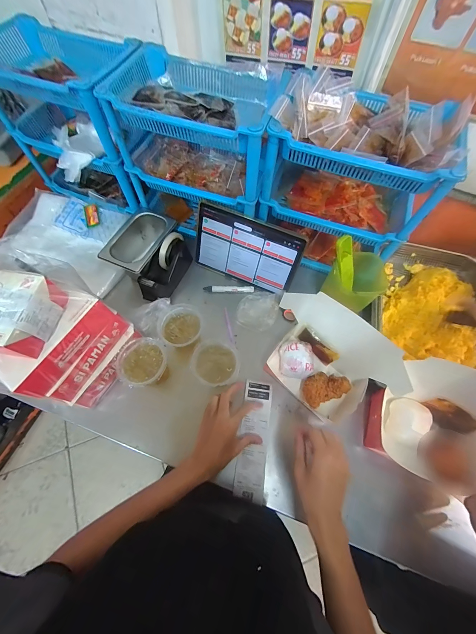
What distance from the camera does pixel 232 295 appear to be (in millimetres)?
651

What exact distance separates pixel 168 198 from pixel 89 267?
29.4 cm

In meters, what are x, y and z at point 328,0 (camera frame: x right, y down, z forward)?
(0.153, -0.537, 0.436)

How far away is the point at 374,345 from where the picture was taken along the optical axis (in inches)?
17.82

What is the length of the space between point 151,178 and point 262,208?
0.262 meters

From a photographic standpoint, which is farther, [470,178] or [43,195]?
[43,195]

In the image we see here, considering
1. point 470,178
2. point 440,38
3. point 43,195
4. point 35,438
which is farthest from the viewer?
point 35,438

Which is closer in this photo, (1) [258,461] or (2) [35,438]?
(1) [258,461]

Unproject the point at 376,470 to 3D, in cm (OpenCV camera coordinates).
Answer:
(26.5, 29.3, 49.1)

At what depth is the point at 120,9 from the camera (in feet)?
1.597

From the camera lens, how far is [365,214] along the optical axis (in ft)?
1.790

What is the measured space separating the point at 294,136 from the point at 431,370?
18.00 inches

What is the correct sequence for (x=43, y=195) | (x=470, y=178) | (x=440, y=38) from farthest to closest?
1. (x=43, y=195)
2. (x=470, y=178)
3. (x=440, y=38)

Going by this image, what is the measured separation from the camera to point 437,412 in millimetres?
515

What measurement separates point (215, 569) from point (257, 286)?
0.524 metres

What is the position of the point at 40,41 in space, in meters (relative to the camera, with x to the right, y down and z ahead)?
(-0.436, -0.607, 0.566)

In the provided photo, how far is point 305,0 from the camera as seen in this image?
0.450m

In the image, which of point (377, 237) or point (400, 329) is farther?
point (400, 329)

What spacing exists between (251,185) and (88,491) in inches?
59.05

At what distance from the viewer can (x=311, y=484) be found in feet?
1.168

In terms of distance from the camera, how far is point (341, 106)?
1.497ft

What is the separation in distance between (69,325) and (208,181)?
16.58 inches

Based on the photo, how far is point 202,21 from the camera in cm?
53.8
